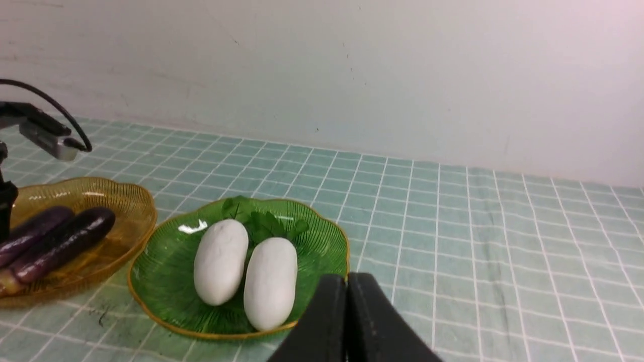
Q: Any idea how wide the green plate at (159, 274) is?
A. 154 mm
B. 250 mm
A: B
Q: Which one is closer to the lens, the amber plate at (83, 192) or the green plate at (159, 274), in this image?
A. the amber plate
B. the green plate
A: B
